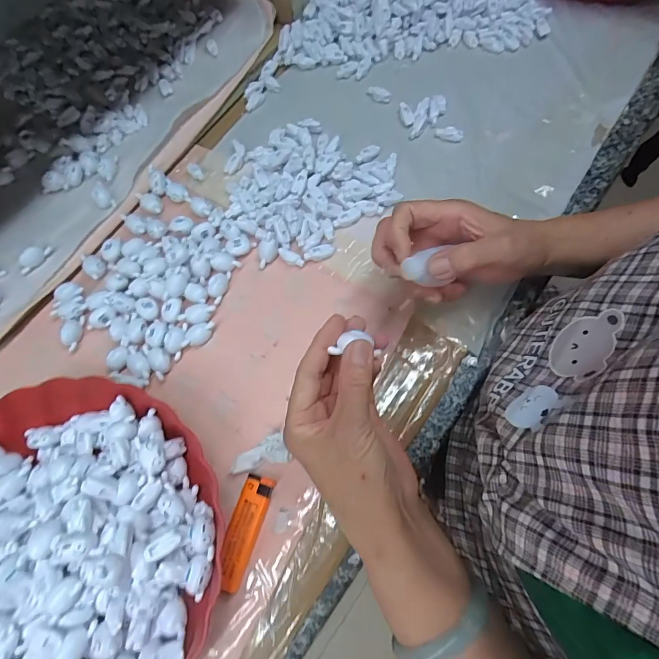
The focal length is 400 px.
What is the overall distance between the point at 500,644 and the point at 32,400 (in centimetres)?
37.1

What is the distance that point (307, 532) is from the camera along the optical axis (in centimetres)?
30.6

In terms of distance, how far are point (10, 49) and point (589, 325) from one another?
68.1cm

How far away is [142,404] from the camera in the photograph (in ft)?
1.042

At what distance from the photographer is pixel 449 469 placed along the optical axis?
14.05 inches

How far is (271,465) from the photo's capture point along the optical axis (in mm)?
319

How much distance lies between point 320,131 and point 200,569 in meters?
0.428

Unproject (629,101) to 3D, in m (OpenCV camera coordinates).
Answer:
(0.338, -0.256, 0.448)

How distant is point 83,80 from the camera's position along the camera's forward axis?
1.492 feet

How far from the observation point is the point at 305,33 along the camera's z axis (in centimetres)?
48.3

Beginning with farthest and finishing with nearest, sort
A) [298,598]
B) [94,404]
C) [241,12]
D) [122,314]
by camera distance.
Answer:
1. [241,12]
2. [122,314]
3. [94,404]
4. [298,598]

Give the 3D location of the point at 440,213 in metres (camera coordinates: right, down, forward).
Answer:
(0.081, -0.085, 0.291)

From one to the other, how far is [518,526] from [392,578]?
75 mm

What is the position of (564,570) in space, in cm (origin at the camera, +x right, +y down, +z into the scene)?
(10.6, 10.9, 18.0)

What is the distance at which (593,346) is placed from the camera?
245 mm

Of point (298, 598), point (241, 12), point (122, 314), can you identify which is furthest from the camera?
point (241, 12)

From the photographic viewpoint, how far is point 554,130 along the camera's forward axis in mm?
432

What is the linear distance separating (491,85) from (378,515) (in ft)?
1.583

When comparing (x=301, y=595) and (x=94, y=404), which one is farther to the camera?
(x=94, y=404)

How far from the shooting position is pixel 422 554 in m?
0.228

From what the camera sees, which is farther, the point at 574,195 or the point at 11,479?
the point at 574,195

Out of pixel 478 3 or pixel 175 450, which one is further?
pixel 478 3

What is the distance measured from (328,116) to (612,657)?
1.582ft
